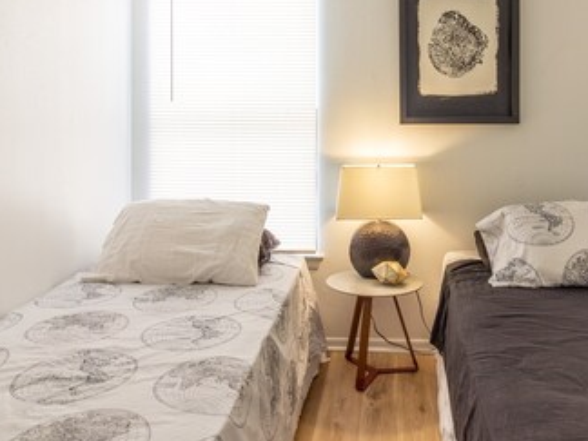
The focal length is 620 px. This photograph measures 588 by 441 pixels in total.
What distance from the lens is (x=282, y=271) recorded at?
2810 mm

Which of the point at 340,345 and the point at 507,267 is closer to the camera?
the point at 507,267

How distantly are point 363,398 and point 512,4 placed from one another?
2.03 m

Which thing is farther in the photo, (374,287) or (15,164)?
(374,287)

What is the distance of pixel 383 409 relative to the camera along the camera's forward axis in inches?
109

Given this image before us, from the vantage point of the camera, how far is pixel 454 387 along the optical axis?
7.00 feet

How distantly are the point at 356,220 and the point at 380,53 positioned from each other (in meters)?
0.87

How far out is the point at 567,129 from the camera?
302 cm

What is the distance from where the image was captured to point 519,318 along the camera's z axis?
2145mm

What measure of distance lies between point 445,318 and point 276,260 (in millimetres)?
825

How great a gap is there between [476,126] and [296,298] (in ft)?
4.22

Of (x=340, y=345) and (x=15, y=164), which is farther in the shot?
(x=340, y=345)

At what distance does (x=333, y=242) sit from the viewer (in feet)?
10.9

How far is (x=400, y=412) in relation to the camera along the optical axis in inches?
107

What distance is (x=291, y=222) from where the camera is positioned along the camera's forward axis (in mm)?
3336

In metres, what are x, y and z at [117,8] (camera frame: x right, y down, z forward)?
(-0.89, -1.08, 3.12)

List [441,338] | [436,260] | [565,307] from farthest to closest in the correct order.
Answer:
[436,260], [441,338], [565,307]

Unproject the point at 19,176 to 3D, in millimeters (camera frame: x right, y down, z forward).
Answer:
(-1004, -173, 2396)

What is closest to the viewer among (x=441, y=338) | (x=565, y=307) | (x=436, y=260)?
(x=565, y=307)

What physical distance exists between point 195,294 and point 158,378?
29.9 inches

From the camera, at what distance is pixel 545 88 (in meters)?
3.00

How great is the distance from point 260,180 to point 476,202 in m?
1.14

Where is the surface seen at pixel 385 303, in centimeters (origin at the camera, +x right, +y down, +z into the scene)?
(49, 43, 330)
